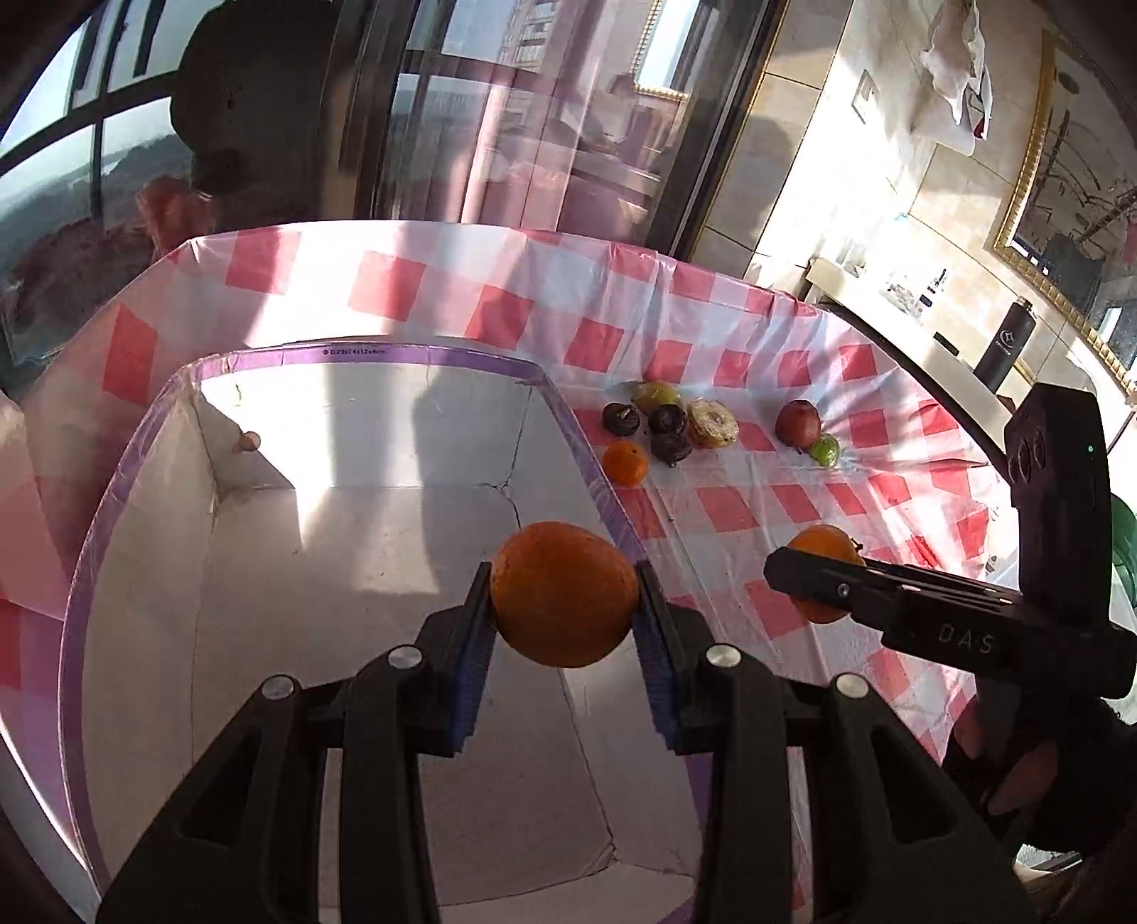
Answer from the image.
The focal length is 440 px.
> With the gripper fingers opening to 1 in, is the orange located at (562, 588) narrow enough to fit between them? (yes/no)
no
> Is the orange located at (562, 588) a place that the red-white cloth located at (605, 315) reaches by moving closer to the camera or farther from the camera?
closer
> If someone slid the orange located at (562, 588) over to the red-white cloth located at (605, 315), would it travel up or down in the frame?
up
